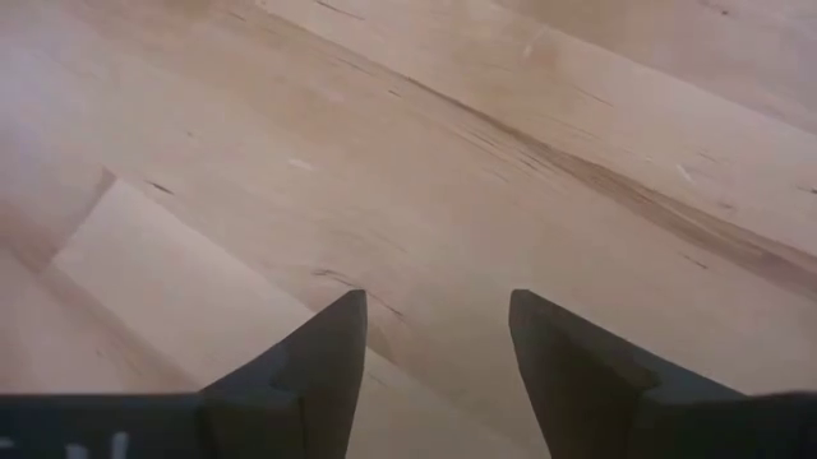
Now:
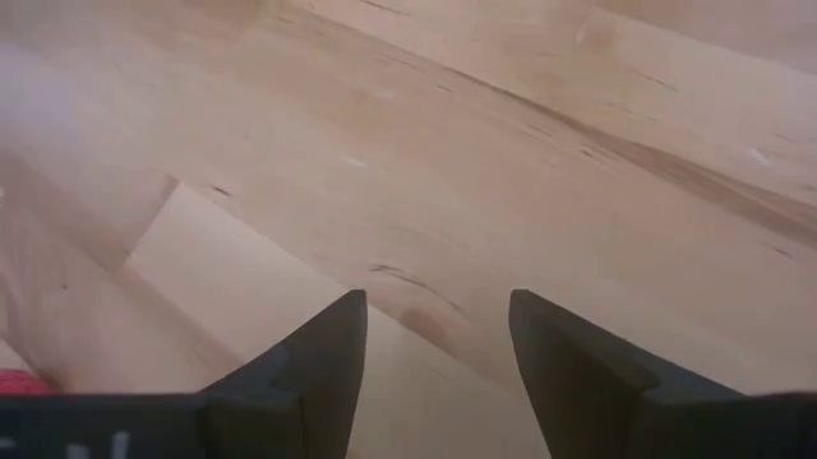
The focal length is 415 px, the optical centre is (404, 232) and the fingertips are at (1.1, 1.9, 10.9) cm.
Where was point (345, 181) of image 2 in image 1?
[290, 184]
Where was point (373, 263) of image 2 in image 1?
[316, 267]
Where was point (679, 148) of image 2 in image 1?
[613, 162]
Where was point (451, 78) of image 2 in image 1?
[402, 84]
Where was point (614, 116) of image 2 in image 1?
[555, 129]
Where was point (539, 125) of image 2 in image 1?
[484, 135]
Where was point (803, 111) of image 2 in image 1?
[723, 133]
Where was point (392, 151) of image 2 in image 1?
[340, 155]
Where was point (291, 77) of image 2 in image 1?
[242, 75]
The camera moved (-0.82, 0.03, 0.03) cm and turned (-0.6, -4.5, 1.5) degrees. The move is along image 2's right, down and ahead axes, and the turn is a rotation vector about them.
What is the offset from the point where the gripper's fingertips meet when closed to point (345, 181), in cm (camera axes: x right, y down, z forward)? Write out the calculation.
In image 1: (290, 184)
Lens distortion: small
Corrected for the turn = (290, 184) rotated by (0.6, 4.5, -1.5) degrees = (323, 183)
Disparity in x = 323 - 345 = -22 px
Pixels from centre = 323 - 404 = -81 px
Depth = (focal length · move right - pixels from centre · move ahead) / disparity = (415 · (-0.82) - (-81) · 0.03) / (-22) = (-340.3 - (-2.43)) / (-22) = -337.87 / (-22) = 15.4 cm
Right of the camera = (x - centre x) · depth / focal length = (345 - 404) · 15.4 / 415 = -2.2 cm
Down from the camera = (y - centre y) · depth / focal length = (181 - 232) · 15.4 / 415 = -1.9 cm
From the fingertips = (right, down, depth) - fingertips = (-2.2, -1.9, 15.4) - (1.1, 1.9, 10.9) = (-3.3, -3.8, 4.5) cm
Is that point where the fingertips would close? no
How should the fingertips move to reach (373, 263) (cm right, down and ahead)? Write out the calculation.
In image 1: (316, 267)
Lens distortion: small
Corrected for the turn = (316, 267) rotated by (0.6, 4.5, -1.5) degrees = (350, 264)
Disparity in x = 350 - 373 = -23 px
Pixels from centre = 350 - 404 = -54 px
Depth = (focal length · move right - pixels from centre · move ahead) / disparity = (415 · (-0.82) - (-54) · 0.03) / (-23) = (-340.3 - (-1.62)) / (-23) = -338.68 / (-23) = 14.7 cm
Right of the camera = (x - centre x) · depth / focal length = (373 - 404) · 14.7 / 415 = -1.1 cm
Down from the camera = (y - centre y) · depth / focal length = (263 - 232) · 14.7 / 415 = 1.1 cm
From the fingertips = (right, down, depth) - fingertips = (-1.1, 1.1, 14.7) - (1.1, 1.9, 10.9) = (-2.2, -0.8, 3.8) cm
Is that point where the fingertips would close? no
